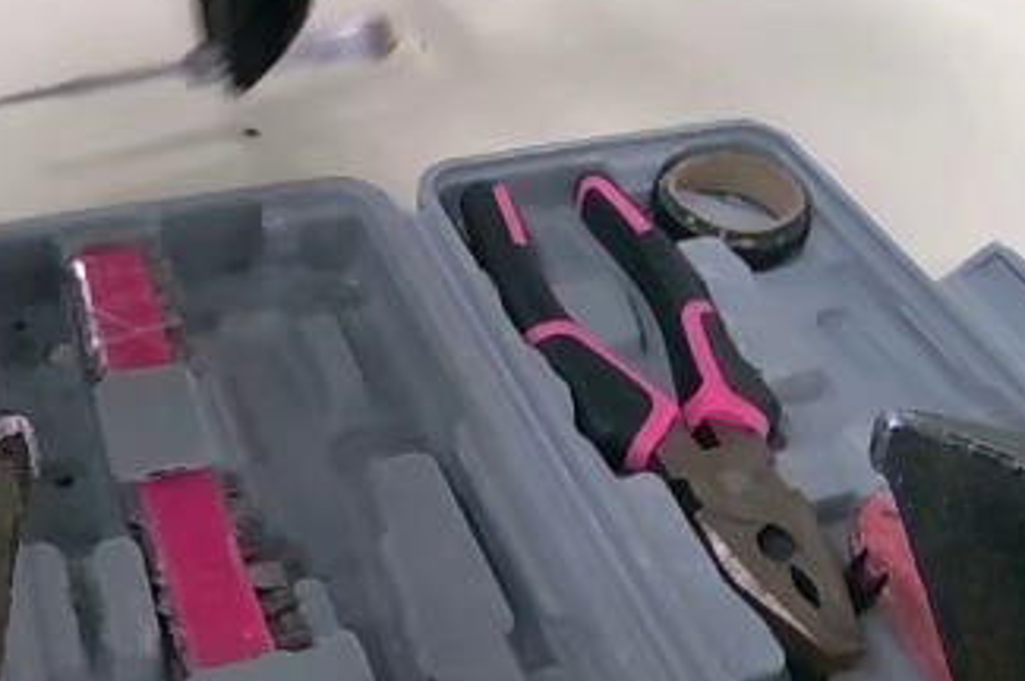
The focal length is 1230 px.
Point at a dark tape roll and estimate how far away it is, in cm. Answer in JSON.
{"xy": [698, 178], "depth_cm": 34.9}
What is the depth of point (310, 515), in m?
0.26
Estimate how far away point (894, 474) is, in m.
0.10
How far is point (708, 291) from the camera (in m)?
0.31
